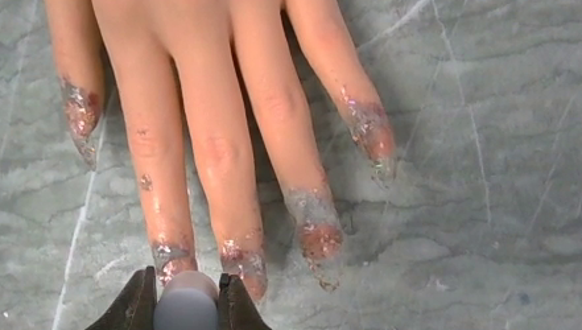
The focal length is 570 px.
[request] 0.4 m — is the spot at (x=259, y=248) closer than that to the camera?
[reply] yes
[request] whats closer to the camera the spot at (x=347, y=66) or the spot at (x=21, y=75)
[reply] the spot at (x=347, y=66)
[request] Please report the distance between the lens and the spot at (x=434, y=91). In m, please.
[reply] 0.177 m
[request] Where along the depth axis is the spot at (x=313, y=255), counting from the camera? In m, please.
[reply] 0.171 m
